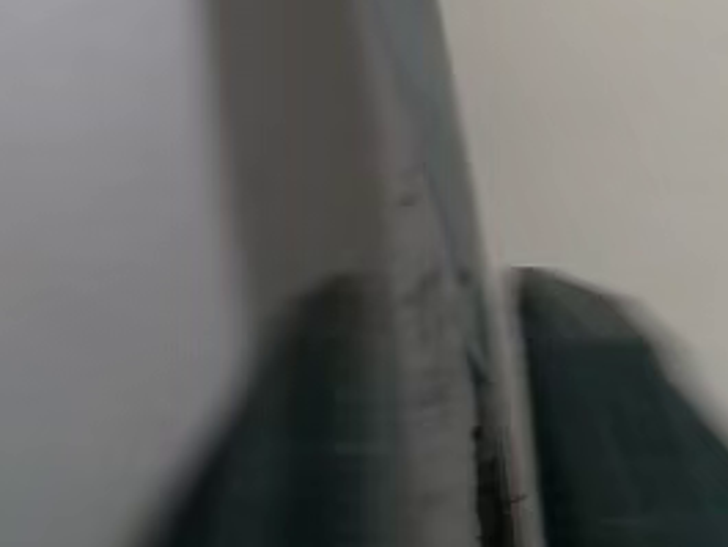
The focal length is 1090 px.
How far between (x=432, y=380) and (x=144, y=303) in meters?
0.034

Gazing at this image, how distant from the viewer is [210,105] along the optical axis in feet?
0.385

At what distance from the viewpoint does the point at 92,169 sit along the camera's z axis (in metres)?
0.114

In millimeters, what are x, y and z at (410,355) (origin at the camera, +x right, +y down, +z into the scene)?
(4, 6, 87)

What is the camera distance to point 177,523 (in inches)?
2.78

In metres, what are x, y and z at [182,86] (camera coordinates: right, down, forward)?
(-0.020, -0.021, 0.118)

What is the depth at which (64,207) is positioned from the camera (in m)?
0.112

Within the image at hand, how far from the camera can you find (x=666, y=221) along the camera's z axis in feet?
0.385

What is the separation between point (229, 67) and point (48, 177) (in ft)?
0.076

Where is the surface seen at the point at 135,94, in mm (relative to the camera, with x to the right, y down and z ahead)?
(-25, -20, 118)

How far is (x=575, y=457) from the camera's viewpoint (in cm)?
7.1

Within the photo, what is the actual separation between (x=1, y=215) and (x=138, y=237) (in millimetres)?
15

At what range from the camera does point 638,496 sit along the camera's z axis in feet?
0.224

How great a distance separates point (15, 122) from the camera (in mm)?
117

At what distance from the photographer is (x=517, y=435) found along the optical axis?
0.252ft
